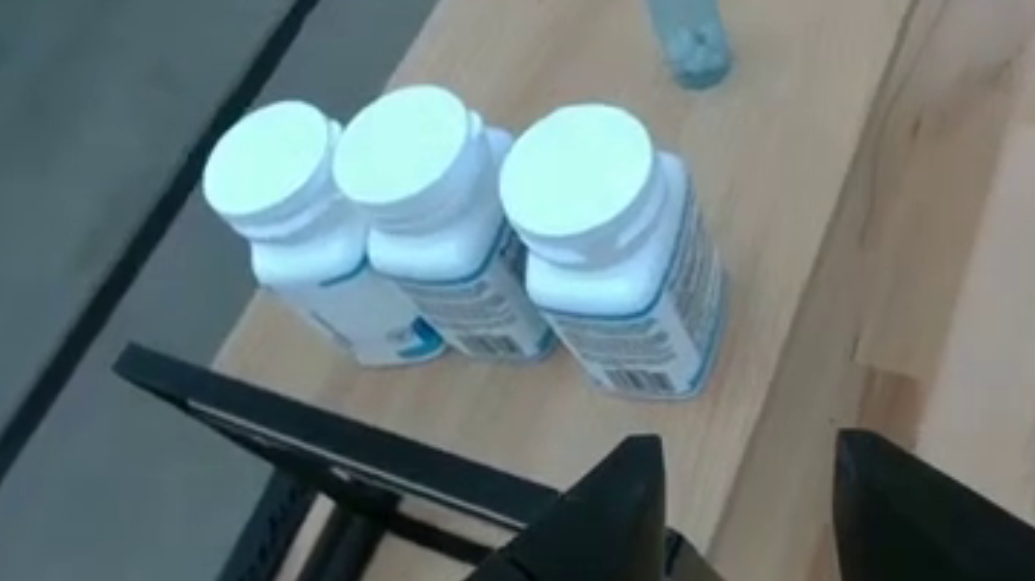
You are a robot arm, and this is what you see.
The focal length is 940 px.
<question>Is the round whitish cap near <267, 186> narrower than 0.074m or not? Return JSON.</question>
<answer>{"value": true}</answer>
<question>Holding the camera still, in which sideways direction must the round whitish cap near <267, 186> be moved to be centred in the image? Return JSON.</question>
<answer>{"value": "right"}</answer>
